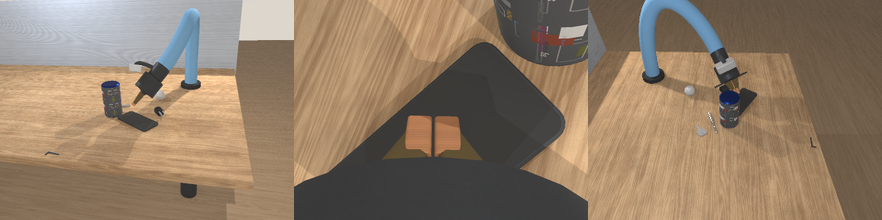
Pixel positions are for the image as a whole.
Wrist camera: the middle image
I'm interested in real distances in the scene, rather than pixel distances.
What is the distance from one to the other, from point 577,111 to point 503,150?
0.045 m

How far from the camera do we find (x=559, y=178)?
146mm

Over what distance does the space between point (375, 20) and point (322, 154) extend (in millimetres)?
102

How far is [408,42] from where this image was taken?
0.620 ft

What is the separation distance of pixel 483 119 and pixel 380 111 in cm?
7.0

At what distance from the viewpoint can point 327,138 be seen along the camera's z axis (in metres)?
0.193

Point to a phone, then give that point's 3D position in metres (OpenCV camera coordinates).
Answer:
(482, 110), at (0.023, 0.000, 0.157)

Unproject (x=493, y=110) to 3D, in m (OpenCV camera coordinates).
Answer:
(0.029, 0.000, 0.155)

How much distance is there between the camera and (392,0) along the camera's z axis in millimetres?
200

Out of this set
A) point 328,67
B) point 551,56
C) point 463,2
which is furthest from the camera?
point 328,67

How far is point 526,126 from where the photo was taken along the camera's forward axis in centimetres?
14.8

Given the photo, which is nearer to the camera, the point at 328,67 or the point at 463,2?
the point at 463,2

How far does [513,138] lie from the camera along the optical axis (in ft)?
0.488

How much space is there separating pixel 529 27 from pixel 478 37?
58 mm

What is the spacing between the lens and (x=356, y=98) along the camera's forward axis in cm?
19.2

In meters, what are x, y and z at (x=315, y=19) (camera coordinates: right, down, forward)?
(-0.099, -0.072, 0.218)

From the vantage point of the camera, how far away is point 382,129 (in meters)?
0.172
